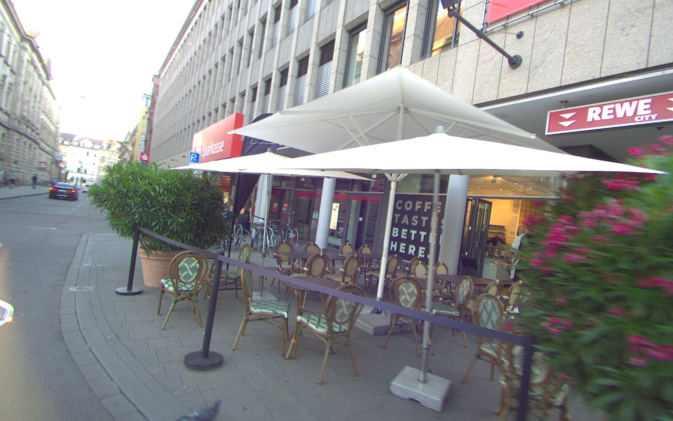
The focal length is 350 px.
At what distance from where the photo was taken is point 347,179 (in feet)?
64.0

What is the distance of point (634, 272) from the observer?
1.39 meters

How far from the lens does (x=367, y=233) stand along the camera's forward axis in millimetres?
23443

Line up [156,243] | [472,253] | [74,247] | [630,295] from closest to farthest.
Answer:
1. [630,295]
2. [156,243]
3. [74,247]
4. [472,253]

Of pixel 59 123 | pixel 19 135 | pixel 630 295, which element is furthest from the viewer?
pixel 59 123

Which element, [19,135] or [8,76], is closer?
[8,76]

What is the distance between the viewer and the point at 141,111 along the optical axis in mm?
64920

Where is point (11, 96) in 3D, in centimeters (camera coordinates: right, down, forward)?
(-3840, -1393, 4063)

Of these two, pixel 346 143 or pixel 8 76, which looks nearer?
pixel 346 143

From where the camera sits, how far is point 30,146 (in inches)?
1979

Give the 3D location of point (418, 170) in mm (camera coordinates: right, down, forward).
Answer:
(458, -270, 1971)

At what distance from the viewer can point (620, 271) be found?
1.46m

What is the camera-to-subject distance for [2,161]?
4060 centimetres

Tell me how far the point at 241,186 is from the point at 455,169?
203 inches

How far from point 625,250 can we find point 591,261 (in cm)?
23

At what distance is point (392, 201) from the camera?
5.29 meters

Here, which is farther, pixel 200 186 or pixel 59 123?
pixel 59 123

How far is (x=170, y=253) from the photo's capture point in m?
5.42

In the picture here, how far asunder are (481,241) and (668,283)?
9991mm

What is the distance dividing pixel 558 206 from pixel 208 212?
4828 mm

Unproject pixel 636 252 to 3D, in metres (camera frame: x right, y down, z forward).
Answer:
(1.27, 0.13, 1.47)

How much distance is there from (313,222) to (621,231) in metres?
16.4

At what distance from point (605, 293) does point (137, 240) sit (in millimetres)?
5559
